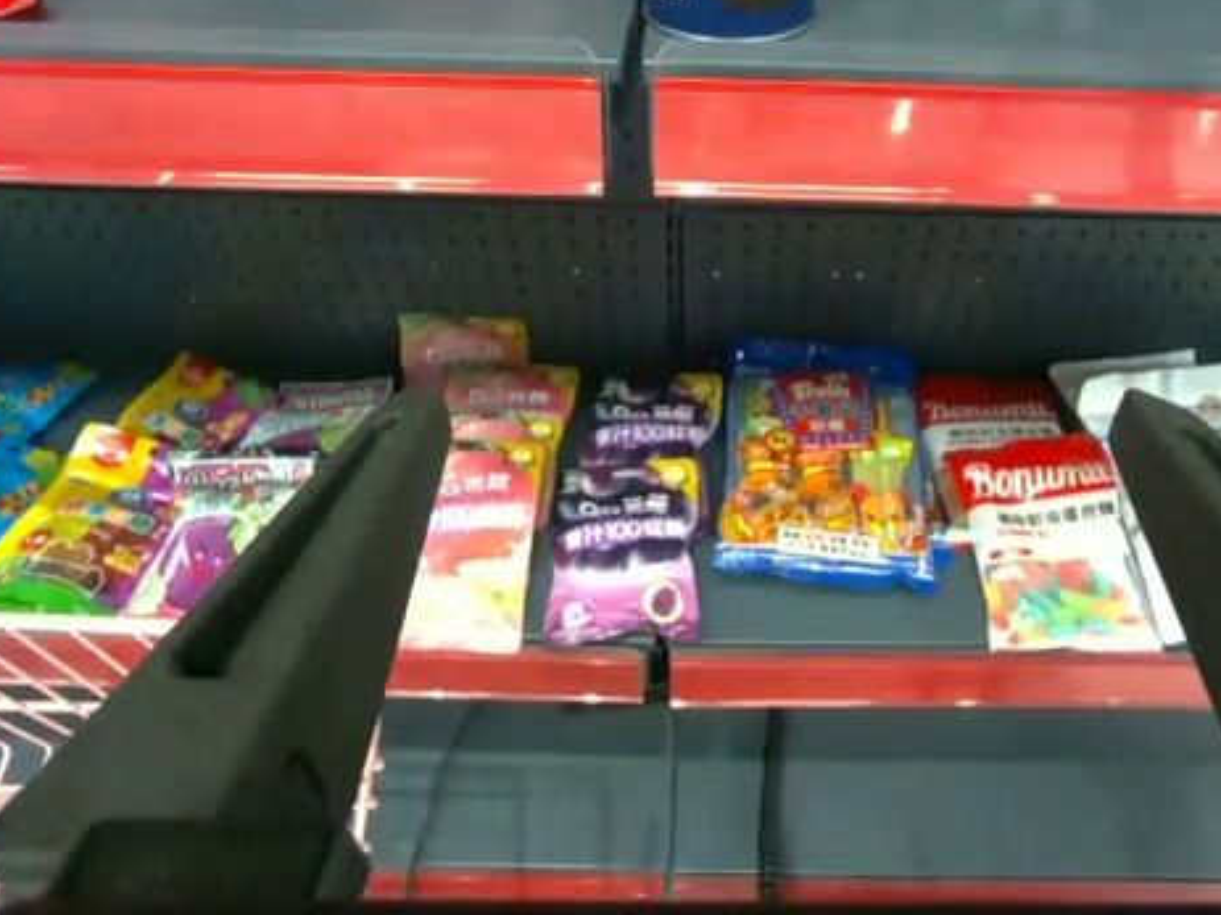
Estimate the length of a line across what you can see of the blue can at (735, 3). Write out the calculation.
Physical size ≈ 6.1 cm
Edges: (647, 3), (813, 3)
Size in the image = 813 − 647 = 166 px
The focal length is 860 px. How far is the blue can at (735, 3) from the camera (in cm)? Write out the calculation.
Depth = focal length × physical size ÷ size in the image = 860 × 6.1 ÷ 166 = 31.6 cm
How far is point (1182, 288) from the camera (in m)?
0.741
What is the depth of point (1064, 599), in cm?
62.5
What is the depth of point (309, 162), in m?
0.306
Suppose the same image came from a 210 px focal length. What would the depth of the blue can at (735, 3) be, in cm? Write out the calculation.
Depth = focal length × physical size ÷ size in the image = 210 × 6.1 ÷ 166 = 7.7 cm
